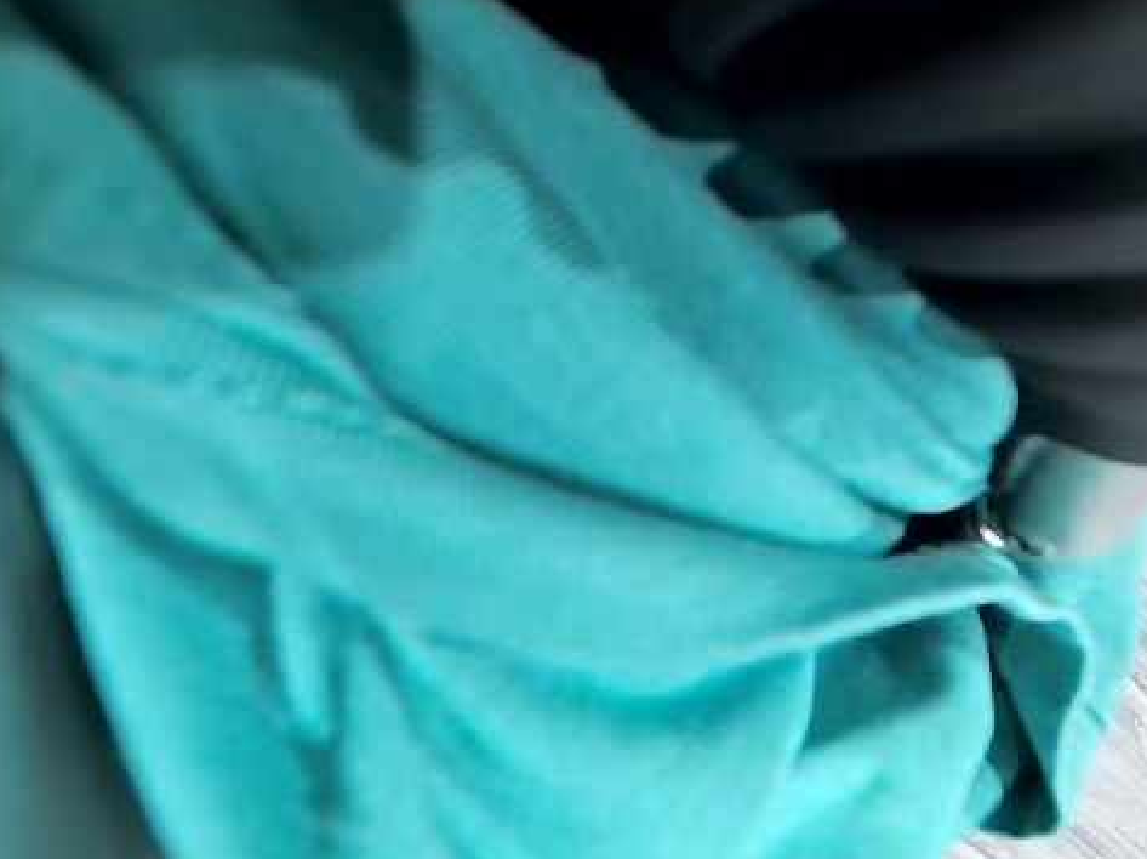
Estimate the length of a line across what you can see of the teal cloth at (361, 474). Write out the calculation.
Physical size ≈ 8.9 cm
Endpoints: (146, 812), (607, 90)
Apparent size = √((607 - 146)² + (812 - 90)²) = 857 px
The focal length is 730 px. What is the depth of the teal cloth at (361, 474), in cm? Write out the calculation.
Distance from the camera = focal length × physical size / apparent size = 730 × 8.9 / 857 = 7.6 cm
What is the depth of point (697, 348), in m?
0.08
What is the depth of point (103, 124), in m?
0.07
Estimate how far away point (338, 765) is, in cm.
8.0
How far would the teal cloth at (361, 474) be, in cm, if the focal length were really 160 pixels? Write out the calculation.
Distance from the camera = focal length × physical size / apparent size = 160 × 8.9 / 857 = 1.7 cm
